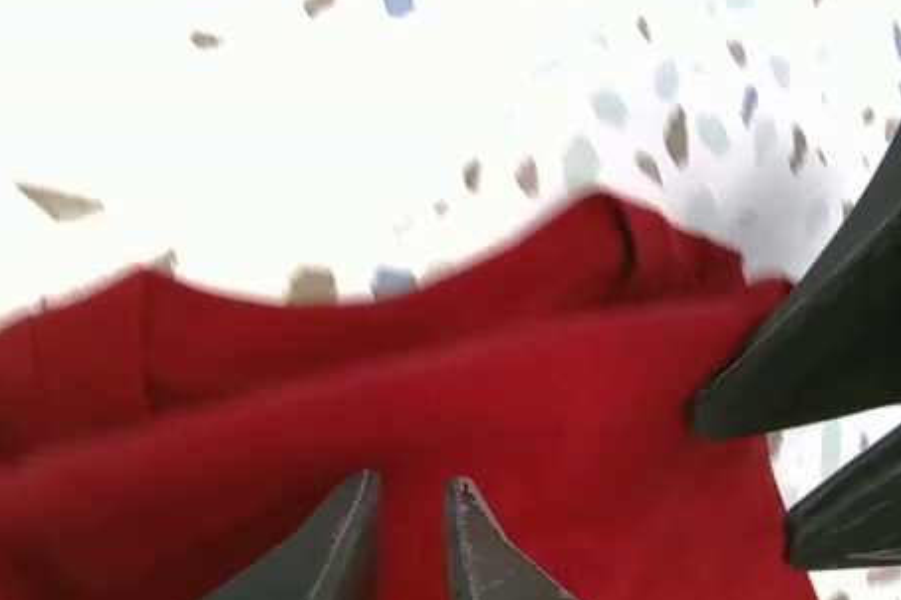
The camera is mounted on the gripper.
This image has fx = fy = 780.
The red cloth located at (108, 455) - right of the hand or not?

No.

